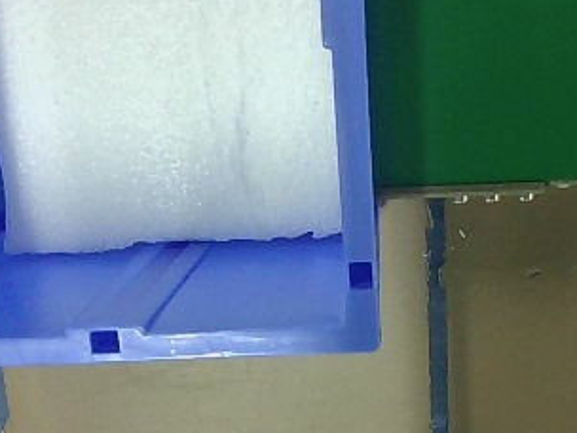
**Question:** I want to know how far the spot at 147,133 is from the camera.
**Answer:** 41.8cm

**Question:** I want to know how far the spot at 352,223 is from the camera.
**Answer:** 31.1cm

**Question:** I want to know how far the spot at 186,71 is from the camera.
**Answer:** 41.0cm

**Question:** I want to know how far the spot at 321,414 is from the camera.
**Answer:** 47.8cm

**Question:** I want to know how far the spot at 88,428 is from the camera.
**Answer:** 49.3cm

**Question:** I want to know how far the spot at 114,217 is from the camera.
**Answer:** 42.8cm

**Question:** How far back from the lens is the spot at 124,35?
**Answer:** 40.9cm

